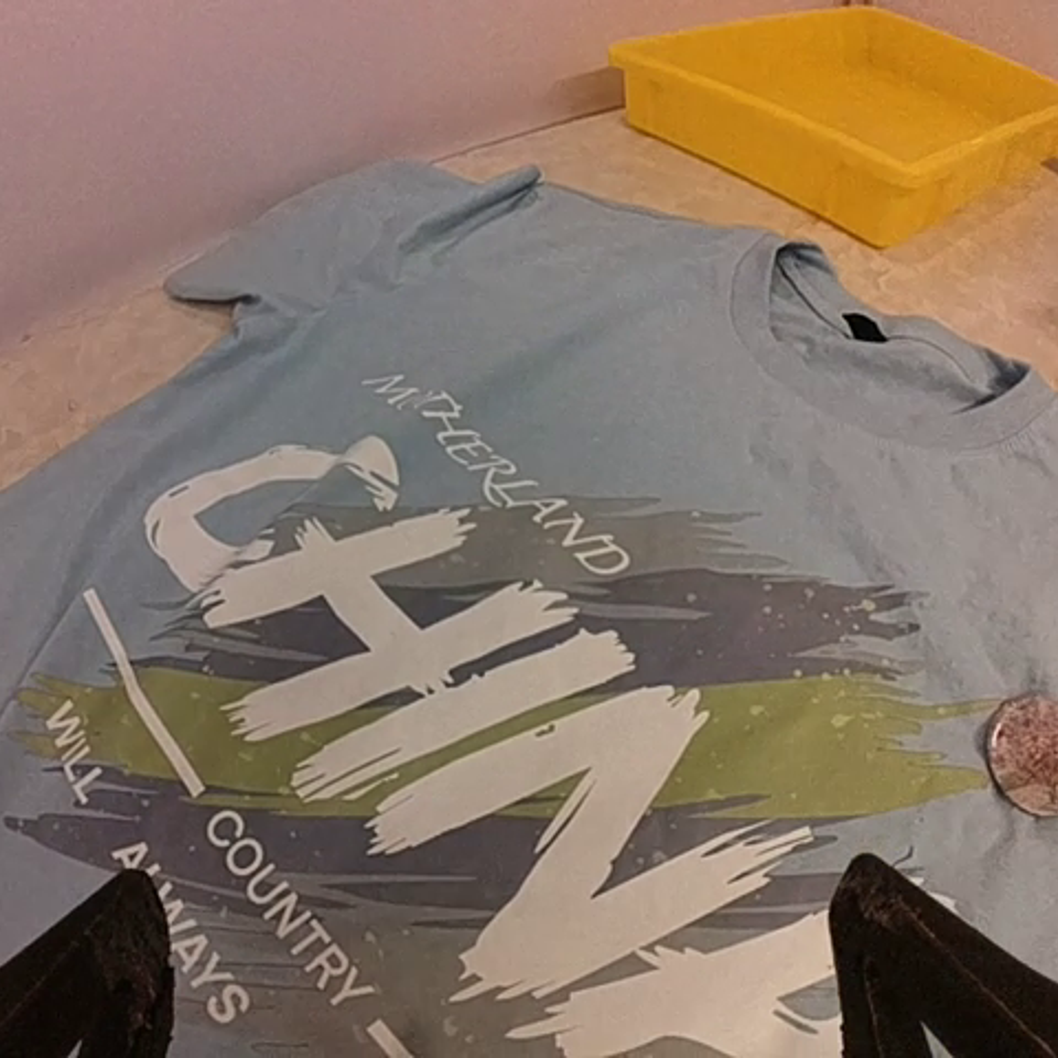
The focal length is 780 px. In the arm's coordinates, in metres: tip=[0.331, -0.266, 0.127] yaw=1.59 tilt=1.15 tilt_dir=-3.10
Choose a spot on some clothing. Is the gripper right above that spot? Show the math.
Clothing: at (576, 578)
Spot straight below the gripper: (526, 996)
Offset right in the picture ~ 0.023 m
Offset up in the picture ~ 0.137 m
Picture right, in the arm's axes = (cos(yaw), sin(yaw)) = (cos(1.59), sin(1.59)) = (-0.019, 1.000)
Picture up, in the arm's axes = (-sin(yaw), cos(yaw)) = (-1.000, -0.019)
Move = offset right * picture right + offset up * picture up = 0.023 * (-0.019, 1.000) + 0.137 * (-1.000, -0.019) = (-0.137, 0.020) m
New position = tip + move = (0.331, -0.266) + (-0.137, 0.020) = (0.194, -0.246) m
Distance to move = sqrt((-0.137)**2 + 0.020**2) = 0.138 m
Lined up (within 0.02 m)? 0.138 >= 0.02, so no
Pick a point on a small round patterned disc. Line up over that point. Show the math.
Small round patterned disc: at (1041, 750)
Spot straight below the gripper: (526, 996)
Offset right in the picture ~ 0.170 m
Offset up in the picture ~ 0.050 m
Picture right, in the arm's axes = (cos(yaw), sin(yaw)) = (cos(1.59), sin(1.59)) = (-0.019, 1.000)
Picture up, in the arm's axes = (-sin(yaw), cos(yaw)) = (-1.000, -0.019)
Move = offset right * picture right + offset up * picture up = 0.170 * (-0.019, 1.000) + 0.050 * (-1.000, -0.019) = (-0.053, 0.169) m
New position = tip + move = (0.331, -0.266) + (-0.053, 0.169) = (0.278, -0.097) m
Distance to move = sqrt((-0.053)**2 + 0.169**2) = 0.177 m
Lined up before the move (within 0.02 m)? 0.177 >= 0.02, so no
